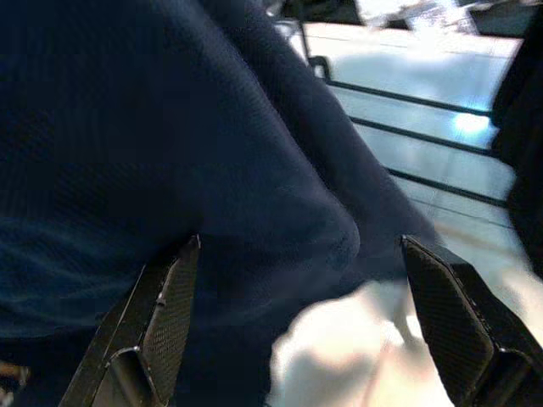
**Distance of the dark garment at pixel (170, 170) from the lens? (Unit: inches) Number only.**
3

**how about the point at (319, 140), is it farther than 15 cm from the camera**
no

